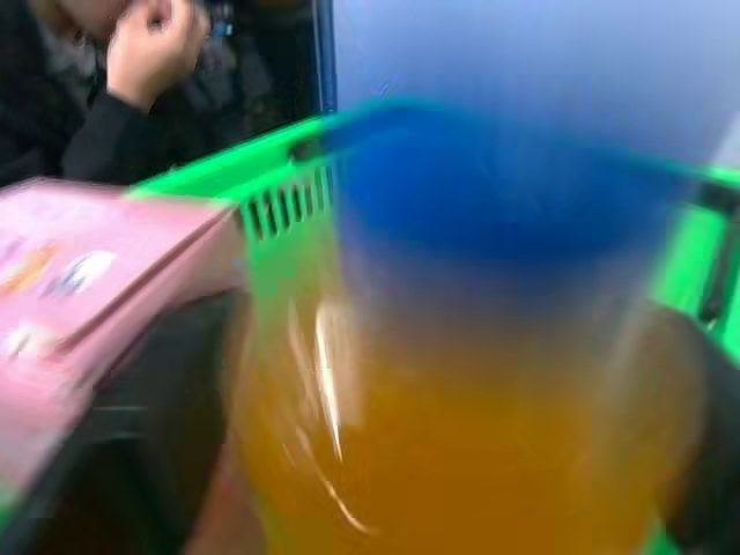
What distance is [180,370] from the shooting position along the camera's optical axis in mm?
67

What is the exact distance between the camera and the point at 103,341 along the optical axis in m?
0.072

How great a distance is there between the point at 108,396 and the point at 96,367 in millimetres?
11

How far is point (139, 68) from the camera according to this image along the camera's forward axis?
52.5 centimetres

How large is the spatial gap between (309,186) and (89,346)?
0.305m

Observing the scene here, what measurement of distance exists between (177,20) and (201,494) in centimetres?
59.1

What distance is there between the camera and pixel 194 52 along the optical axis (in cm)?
54.2

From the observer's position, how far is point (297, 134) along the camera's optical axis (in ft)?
1.243

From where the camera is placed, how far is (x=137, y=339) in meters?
0.073

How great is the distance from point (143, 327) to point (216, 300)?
1.3 cm

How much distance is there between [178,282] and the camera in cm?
8.4

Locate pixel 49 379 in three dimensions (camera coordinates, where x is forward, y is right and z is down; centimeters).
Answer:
(6.9, -5.0, 1.5)

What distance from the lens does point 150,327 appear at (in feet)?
0.241

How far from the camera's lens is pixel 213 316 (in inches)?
3.06

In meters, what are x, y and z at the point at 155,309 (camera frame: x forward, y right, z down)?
(0.078, -0.037, 0.005)

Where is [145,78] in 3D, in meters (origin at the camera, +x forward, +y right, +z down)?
(0.531, -0.266, -0.239)
